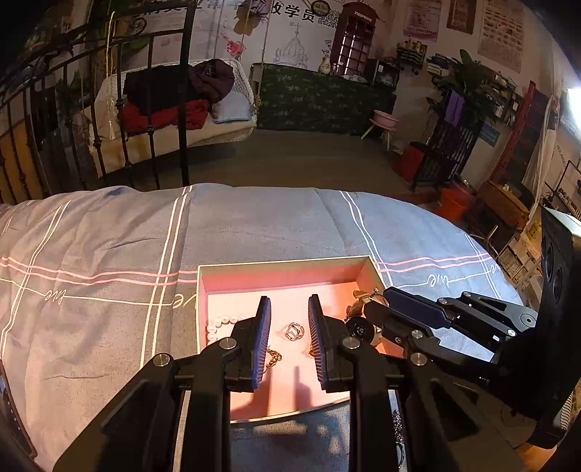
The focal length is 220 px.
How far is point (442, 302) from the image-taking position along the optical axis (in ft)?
0.421

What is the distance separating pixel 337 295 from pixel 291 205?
0.184 meters

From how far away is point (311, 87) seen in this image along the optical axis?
1.930 metres

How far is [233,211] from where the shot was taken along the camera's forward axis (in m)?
0.348

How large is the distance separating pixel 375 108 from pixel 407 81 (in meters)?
0.704

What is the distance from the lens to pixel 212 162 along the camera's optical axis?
149.3 centimetres

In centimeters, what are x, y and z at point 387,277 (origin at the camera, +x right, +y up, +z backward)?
(14.2, -4.8, -30.2)

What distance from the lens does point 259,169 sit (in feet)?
4.940

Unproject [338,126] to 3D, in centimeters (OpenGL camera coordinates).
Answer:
(59.1, 143.6, -238.6)

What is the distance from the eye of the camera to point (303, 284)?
0.881 feet

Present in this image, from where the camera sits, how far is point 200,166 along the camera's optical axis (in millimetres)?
1432

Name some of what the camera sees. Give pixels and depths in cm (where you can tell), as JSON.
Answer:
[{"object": "red booth", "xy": [354, 40]}, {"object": "box", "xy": [284, 265], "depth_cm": 23.4}, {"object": "bed sheet", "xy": [109, 236], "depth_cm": 27.3}]

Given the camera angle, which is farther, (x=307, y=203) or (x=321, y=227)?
(x=307, y=203)

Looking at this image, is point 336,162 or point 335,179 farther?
point 336,162

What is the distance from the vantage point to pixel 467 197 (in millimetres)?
1603

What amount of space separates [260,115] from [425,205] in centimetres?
181.0

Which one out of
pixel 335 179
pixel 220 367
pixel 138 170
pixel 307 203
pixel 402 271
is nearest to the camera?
pixel 220 367

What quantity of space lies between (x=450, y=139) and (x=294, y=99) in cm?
168.3
